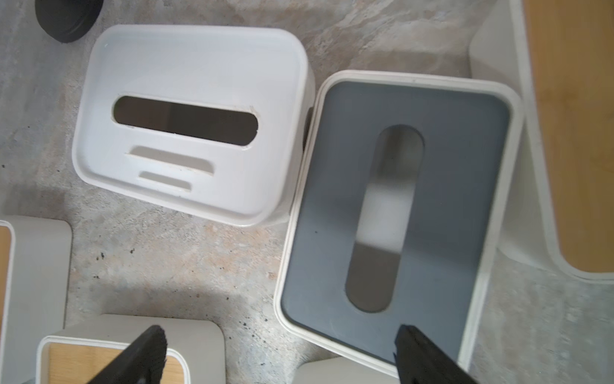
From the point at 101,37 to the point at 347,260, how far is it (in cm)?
27.3

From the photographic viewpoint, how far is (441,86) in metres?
0.175

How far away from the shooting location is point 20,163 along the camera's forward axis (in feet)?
1.093

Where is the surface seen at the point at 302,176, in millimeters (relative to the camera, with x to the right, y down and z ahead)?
(-4, -10, 190)

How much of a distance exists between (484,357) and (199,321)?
10.09 inches

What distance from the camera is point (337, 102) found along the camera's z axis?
0.188 metres

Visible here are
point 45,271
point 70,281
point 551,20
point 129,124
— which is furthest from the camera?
point 70,281

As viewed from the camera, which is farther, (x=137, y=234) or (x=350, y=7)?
(x=137, y=234)

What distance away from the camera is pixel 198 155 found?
181 mm

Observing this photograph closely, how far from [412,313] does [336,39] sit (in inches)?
9.16

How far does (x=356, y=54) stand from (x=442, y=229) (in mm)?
169

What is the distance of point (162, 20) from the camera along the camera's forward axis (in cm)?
29.9

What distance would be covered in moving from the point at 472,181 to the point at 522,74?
0.218ft

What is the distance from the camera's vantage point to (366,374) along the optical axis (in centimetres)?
19.3

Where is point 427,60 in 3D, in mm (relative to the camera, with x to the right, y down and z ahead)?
(105, -108, 236)

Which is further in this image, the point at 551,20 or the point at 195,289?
the point at 195,289

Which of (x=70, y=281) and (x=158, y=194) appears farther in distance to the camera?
(x=70, y=281)

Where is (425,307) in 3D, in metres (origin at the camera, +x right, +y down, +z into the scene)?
(0.075, 0.069, 0.169)

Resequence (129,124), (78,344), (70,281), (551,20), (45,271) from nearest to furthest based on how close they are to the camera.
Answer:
1. (551,20)
2. (129,124)
3. (78,344)
4. (45,271)
5. (70,281)

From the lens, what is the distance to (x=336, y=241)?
183 millimetres

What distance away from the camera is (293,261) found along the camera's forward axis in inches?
7.33

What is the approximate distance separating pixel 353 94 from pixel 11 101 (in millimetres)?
528

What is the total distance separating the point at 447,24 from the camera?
235mm
